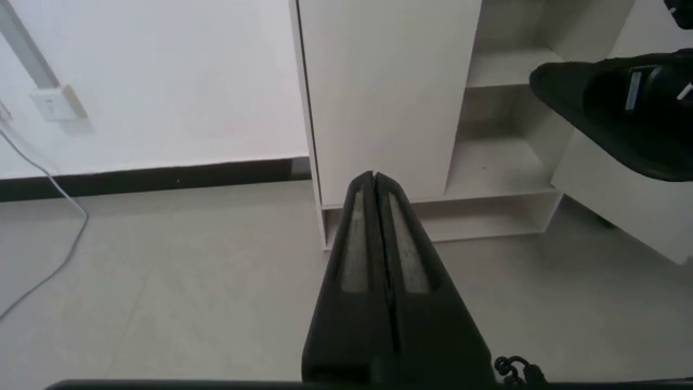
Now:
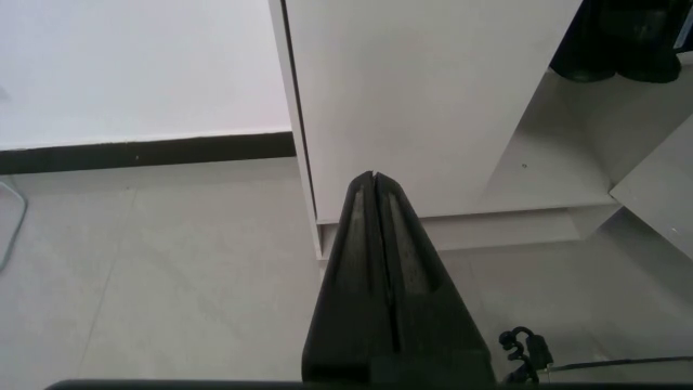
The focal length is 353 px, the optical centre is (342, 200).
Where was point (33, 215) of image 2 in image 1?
[92, 225]
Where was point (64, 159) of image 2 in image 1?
[120, 183]
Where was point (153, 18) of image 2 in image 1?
[206, 70]
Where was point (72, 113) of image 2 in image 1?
[134, 143]
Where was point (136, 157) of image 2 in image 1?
[178, 180]
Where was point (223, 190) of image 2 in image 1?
[247, 204]
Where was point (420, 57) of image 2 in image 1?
[387, 72]
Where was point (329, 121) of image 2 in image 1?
[331, 119]
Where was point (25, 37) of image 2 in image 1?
[115, 86]
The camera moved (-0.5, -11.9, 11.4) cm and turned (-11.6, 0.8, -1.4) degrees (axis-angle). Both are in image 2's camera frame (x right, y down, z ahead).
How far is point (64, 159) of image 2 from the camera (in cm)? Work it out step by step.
Match in image 1: (120, 183)
Lens distortion: small
Corrected for the turn = (120, 183) rotated by (11.6, -0.8, 1.4) degrees = (107, 103)
Parallax in y = 103 - 159 = -56 px
Pixels from centre = 103 - 200 = -97 px
Depth = (focal length · move down - pixels from centre · move ahead) / parallax = (353 · (-11.9) - (-97) · 11.4) / (-56) = (-4200.7 - (-1105.8)) / (-56) = -3094.9 / (-56) = 55.3 cm
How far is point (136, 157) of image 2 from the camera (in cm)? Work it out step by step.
Match in image 1: (178, 180)
Lens distortion: small
Corrected for the turn = (178, 180) rotated by (11.6, -0.8, 1.4) degrees = (168, 102)
Parallax in y = 102 - 157 = -55 px
Pixels from centre = 102 - 200 = -98 px
Depth = (focal length · move down - pixels from centre · move ahead) / parallax = (353 · (-11.9) - (-98) · 11.4) / (-55) = (-4200.7 - (-1117.2)) / (-55) = -3083.5 / (-55) = 56.1 cm
